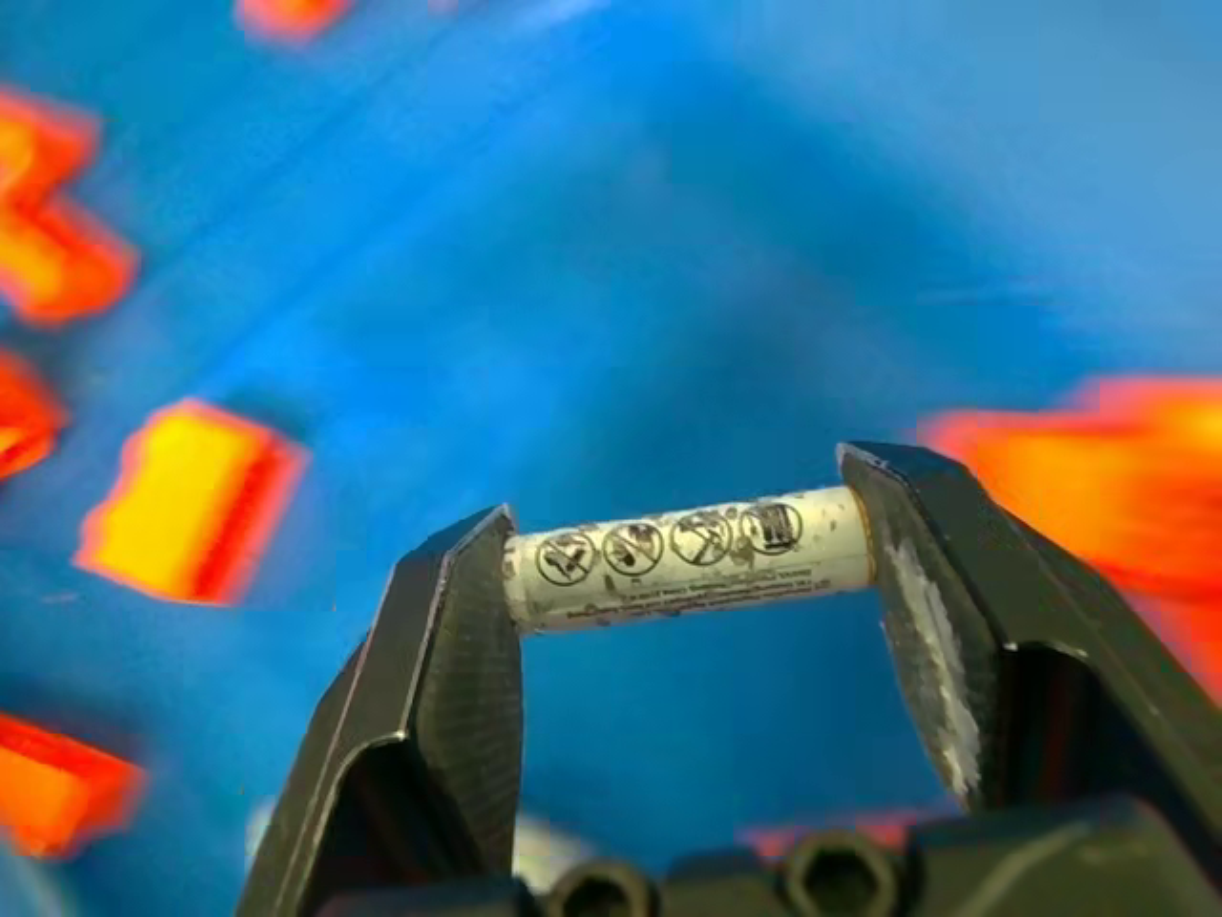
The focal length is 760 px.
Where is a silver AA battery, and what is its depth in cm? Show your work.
Position in the image: (600, 574)
Endpoints: (507, 587), (866, 535)
Size in the image = sqrt((866 - 507)^2 + (587 - 535)^2) = 363 px
Actual size ≈ 4.5 cm
Depth = focal length * actual size / size in the image = 760 * 4.5 / 363 = 9.4 cm
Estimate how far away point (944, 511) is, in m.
0.07
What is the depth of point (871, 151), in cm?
15.6
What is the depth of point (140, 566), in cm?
12.8
